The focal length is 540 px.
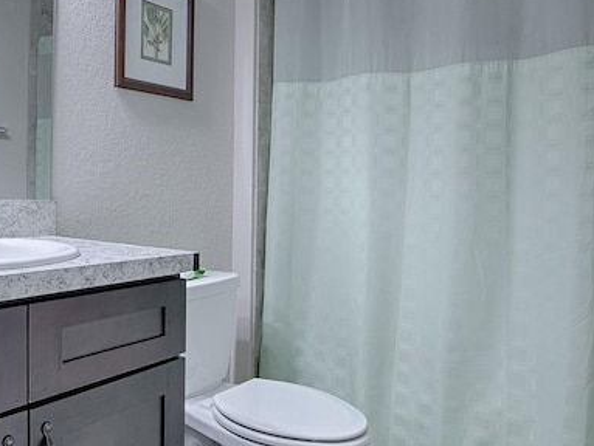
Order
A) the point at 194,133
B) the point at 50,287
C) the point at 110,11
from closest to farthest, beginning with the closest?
the point at 50,287 < the point at 110,11 < the point at 194,133

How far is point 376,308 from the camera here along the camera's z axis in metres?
2.00

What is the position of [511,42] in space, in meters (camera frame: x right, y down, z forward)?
(0.66, -0.57, 1.77)

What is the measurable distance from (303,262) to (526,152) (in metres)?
0.86

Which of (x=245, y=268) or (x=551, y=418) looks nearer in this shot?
(x=551, y=418)

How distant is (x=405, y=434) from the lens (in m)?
1.96

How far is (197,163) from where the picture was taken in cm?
197

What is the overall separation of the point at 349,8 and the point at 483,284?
108 cm

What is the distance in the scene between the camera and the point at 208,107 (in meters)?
2.01

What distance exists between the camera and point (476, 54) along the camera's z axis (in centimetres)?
180

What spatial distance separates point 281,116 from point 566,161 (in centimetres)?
98

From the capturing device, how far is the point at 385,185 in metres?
1.97

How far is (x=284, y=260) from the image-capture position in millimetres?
2153

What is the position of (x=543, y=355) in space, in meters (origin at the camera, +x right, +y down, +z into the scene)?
(0.72, 0.39, 1.75)

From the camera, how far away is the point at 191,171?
194 centimetres

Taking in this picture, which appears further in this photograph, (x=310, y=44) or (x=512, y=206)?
(x=310, y=44)

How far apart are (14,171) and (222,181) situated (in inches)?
35.0

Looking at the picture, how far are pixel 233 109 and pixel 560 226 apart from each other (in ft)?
3.96

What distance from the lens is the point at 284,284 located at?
217 cm

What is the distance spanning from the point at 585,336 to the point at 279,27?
4.89ft

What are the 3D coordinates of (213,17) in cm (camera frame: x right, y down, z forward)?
(-32, -78, 201)

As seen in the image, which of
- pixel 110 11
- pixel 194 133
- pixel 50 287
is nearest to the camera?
pixel 50 287

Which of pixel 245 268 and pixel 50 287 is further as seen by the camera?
pixel 245 268
